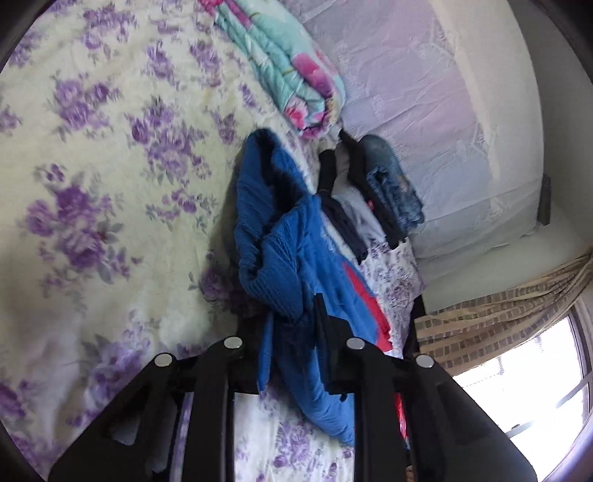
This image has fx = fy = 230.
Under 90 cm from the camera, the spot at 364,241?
Yep.

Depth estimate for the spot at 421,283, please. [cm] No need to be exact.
Approximately 110 cm.

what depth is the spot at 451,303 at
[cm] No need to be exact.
Approximately 101 cm.

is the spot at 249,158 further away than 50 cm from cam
Nope.

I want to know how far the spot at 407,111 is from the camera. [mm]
Approximately 651 mm.

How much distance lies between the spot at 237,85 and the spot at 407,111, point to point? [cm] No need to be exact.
Approximately 69 cm.

